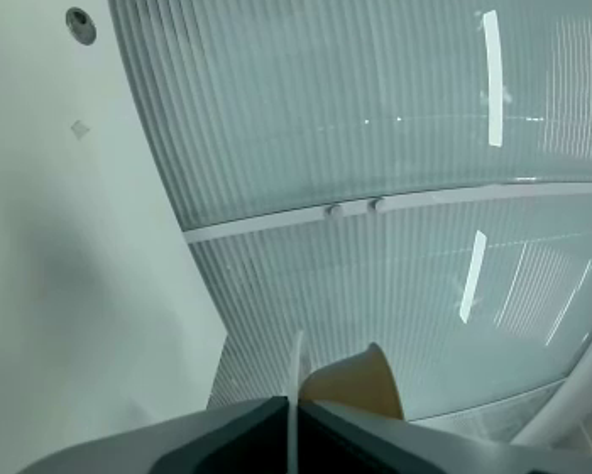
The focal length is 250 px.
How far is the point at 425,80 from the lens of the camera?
0.466 meters

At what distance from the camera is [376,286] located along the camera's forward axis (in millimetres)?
678

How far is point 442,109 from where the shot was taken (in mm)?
490

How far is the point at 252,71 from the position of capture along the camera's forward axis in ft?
1.533

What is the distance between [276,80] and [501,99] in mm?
492

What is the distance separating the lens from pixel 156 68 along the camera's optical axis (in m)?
0.453

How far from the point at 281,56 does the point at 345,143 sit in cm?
21.2

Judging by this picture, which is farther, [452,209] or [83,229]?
[452,209]

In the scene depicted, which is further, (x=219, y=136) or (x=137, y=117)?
(x=219, y=136)

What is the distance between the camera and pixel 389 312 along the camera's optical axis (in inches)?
28.24

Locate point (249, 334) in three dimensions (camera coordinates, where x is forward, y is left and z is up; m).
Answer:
(0.751, 0.147, -0.303)

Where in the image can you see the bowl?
(359, 381)

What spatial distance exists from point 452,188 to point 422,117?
174 mm

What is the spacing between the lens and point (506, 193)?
54.2 cm

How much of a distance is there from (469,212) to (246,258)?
1.900 ft

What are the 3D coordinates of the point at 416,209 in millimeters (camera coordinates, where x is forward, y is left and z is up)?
(584, -287, 73)

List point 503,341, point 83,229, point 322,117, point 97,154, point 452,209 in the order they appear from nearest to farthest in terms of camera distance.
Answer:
1. point 83,229
2. point 97,154
3. point 322,117
4. point 452,209
5. point 503,341

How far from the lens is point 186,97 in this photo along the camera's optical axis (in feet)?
1.585
